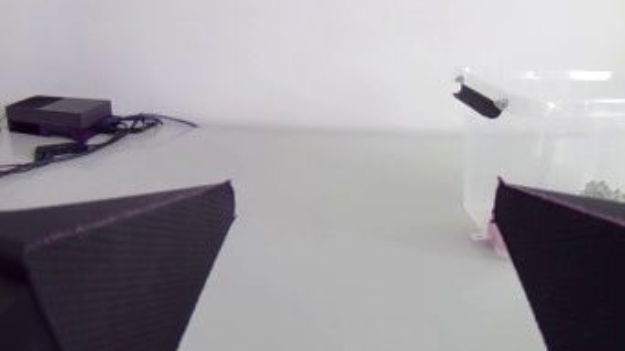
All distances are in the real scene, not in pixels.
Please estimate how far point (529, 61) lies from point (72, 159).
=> 87.7 centimeters
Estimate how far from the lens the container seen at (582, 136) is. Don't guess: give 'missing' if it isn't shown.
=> 32.3 centimeters
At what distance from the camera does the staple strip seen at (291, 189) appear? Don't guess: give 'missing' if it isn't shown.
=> missing
